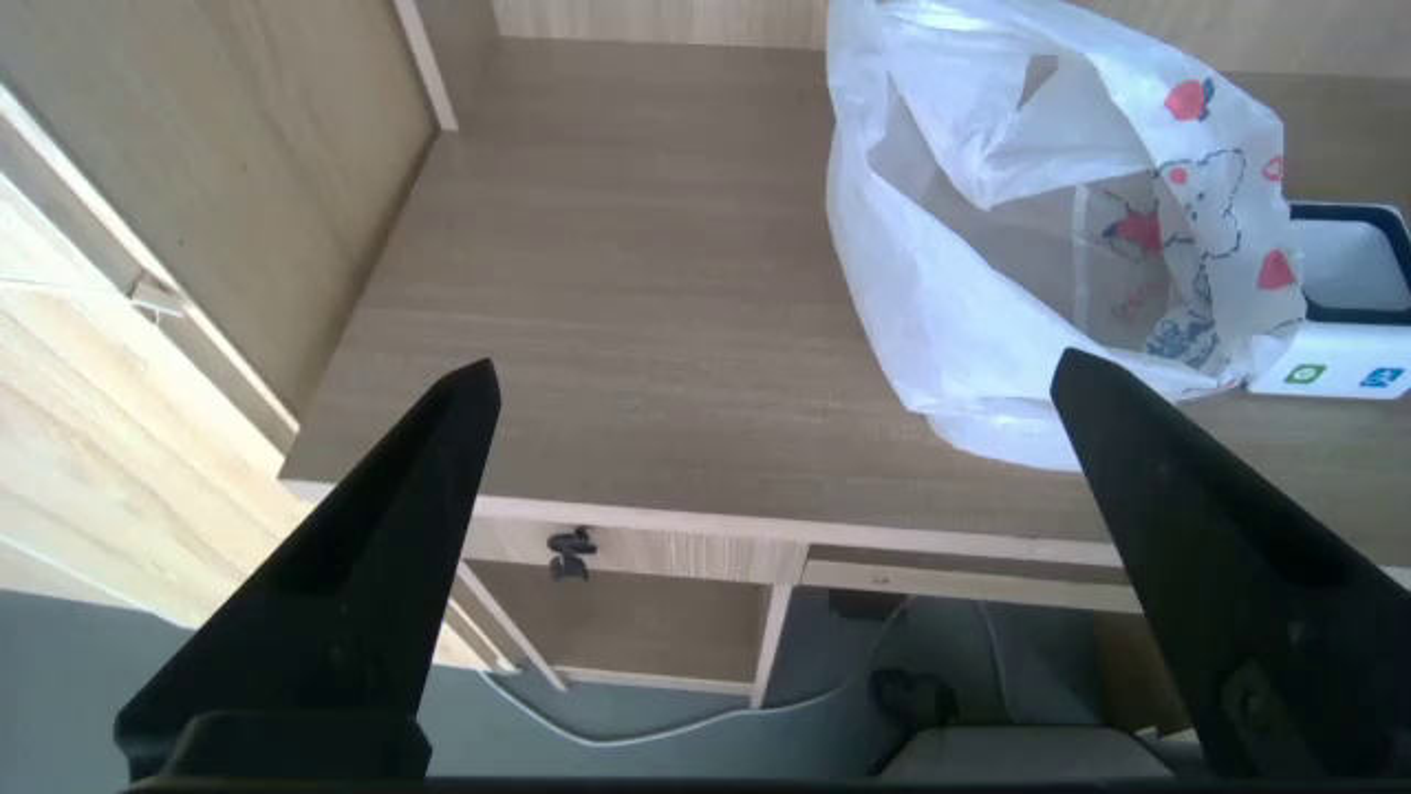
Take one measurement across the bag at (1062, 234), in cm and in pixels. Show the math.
Physical size: about 26.1 cm
Endpoints: (834, 234), (1290, 234)
Apparent size = 1290 - 834 = 456 px
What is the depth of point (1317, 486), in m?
0.428
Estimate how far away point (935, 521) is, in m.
0.408
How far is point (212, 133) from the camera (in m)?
0.380
